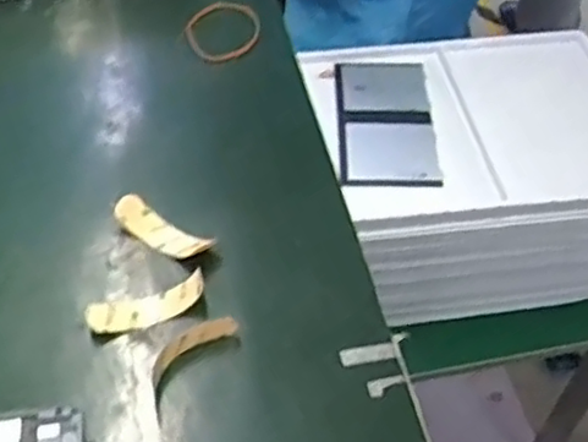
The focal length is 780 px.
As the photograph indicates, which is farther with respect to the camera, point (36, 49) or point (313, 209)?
point (36, 49)

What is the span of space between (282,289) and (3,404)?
18.1cm

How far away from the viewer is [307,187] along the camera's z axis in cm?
57.1

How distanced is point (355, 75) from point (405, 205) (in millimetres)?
173

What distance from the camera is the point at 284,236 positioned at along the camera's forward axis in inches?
21.35

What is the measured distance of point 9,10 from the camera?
70.6 centimetres

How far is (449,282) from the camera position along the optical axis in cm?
76.6

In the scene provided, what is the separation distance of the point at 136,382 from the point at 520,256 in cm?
41.3

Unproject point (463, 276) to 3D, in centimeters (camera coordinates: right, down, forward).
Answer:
(16.5, 5.3, 75.6)

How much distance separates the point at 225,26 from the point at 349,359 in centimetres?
32.2

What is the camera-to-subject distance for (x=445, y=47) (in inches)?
31.29

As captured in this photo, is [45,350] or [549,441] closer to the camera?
[45,350]

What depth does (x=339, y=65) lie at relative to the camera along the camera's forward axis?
79.6 cm

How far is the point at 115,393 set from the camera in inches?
18.53

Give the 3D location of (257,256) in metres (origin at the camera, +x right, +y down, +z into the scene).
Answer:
(-0.025, 0.024, 0.538)

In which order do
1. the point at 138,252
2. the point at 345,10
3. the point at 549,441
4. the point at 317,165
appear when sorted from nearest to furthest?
the point at 138,252, the point at 317,165, the point at 345,10, the point at 549,441

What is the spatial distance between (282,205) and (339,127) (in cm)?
18.0

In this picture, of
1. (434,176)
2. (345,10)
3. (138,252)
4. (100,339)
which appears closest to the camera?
(100,339)

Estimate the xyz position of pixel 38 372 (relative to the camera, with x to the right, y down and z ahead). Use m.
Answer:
(-0.152, 0.090, 0.468)

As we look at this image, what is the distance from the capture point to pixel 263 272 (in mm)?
525

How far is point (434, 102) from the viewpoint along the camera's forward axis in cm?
74.5

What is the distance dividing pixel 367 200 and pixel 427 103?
127 mm

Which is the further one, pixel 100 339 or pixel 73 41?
pixel 73 41
